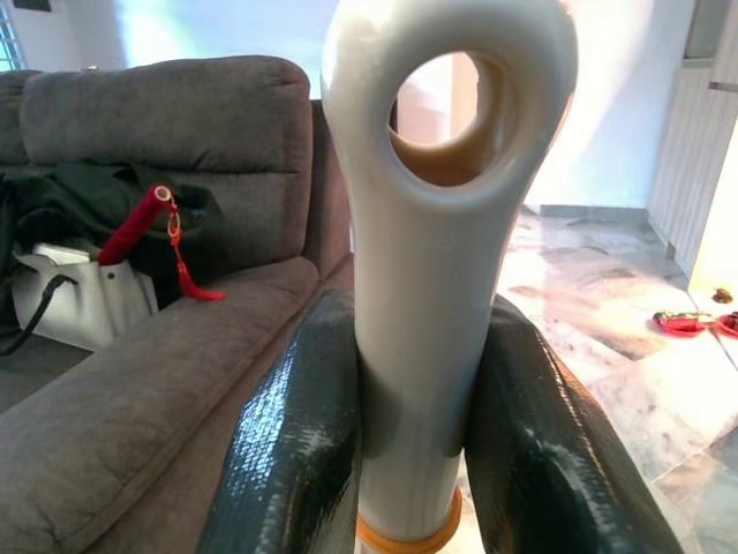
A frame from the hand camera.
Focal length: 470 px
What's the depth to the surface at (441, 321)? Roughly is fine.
6 centimeters
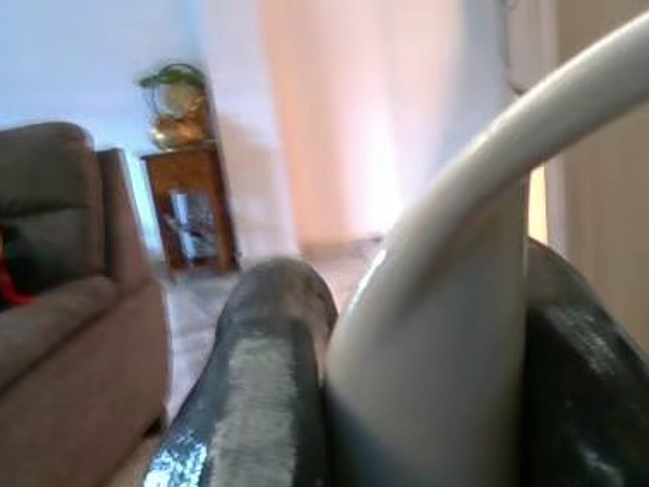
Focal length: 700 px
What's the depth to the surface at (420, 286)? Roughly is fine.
6 centimeters
